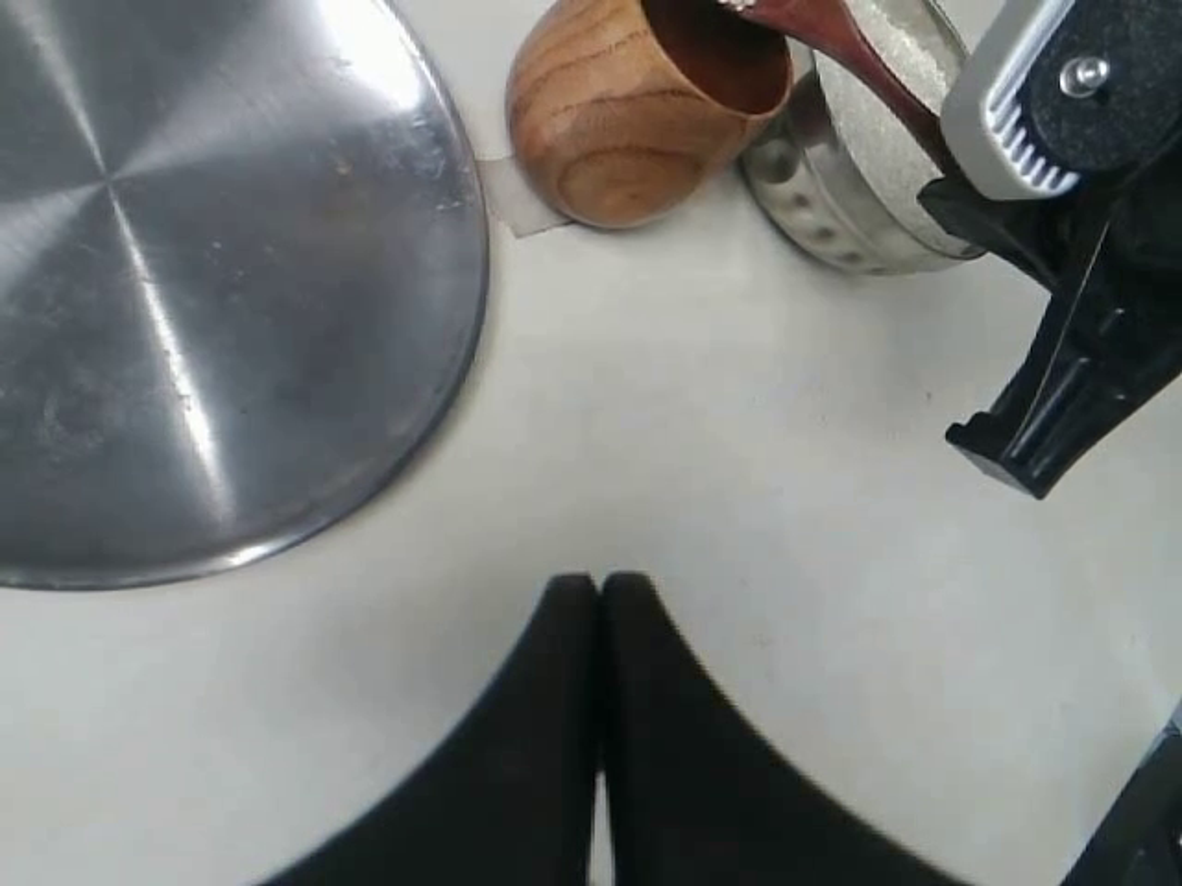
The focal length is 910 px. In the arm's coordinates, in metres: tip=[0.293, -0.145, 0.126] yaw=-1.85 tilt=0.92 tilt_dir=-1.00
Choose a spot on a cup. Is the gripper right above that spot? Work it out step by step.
Cup: at (638, 96)
Going straight down, the gripper lands at: (229, 654)
Offset right in the picture ~ 0.078 m
Offset up in the picture ~ 0.155 m
Picture right, in the arm's axes = (cos(yaw), sin(yaw)) = (cos(-1.85), sin(-1.85)) = (-0.276, -0.961)
Picture up, in the arm's axes = (-sin(yaw), cos(yaw)) = (0.961, -0.276)
Move = offset right * picture right + offset up * picture up = 0.078 * (-0.276, -0.961) + 0.155 * (0.961, -0.276) = (0.127, -0.118) m
Target = tip + move = (0.293, -0.145) + (0.127, -0.118) = (0.420, -0.263) m
Length of the move = sqrt(0.127**2 + (-0.118)**2) = 0.173 m
Lined up (within 0.02 m)? 0.173 >= 0.02, so no
